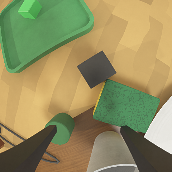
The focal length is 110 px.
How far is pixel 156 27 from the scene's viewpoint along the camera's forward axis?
159mm

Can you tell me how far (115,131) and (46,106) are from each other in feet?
0.462

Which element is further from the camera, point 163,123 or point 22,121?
point 22,121

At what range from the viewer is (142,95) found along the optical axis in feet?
0.465

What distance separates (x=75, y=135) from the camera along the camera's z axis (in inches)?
7.50

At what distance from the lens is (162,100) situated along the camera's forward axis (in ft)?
0.559

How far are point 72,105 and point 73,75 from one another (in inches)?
2.07

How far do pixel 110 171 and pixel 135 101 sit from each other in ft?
0.419

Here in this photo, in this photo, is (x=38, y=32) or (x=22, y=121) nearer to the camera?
(x=38, y=32)

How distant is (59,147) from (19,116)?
11.2 centimetres

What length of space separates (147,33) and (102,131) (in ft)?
0.686

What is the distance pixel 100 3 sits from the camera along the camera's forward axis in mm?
166

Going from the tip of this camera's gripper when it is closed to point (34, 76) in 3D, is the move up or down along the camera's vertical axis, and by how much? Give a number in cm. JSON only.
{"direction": "up", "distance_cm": 7.1}

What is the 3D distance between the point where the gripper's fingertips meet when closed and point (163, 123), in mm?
162

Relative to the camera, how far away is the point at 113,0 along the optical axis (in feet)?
0.534

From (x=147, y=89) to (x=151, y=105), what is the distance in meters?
0.040

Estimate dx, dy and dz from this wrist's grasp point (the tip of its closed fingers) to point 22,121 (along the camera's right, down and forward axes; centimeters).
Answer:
(-14.6, 2.6, 7.9)

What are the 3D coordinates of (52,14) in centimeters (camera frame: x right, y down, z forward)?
(-7.0, -14.2, 17.3)

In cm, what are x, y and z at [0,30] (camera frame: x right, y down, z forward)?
(-20.9, -13.3, 17.2)

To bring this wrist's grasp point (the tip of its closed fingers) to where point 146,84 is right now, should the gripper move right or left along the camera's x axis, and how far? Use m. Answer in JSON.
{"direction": "right", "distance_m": 0.108}

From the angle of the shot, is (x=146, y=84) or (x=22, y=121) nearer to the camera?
(x=146, y=84)

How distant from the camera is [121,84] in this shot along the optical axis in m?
0.144

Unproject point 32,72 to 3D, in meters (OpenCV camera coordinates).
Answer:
(-0.106, -0.025, 0.189)

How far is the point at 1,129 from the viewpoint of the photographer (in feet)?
0.695

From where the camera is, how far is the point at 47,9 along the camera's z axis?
173 millimetres
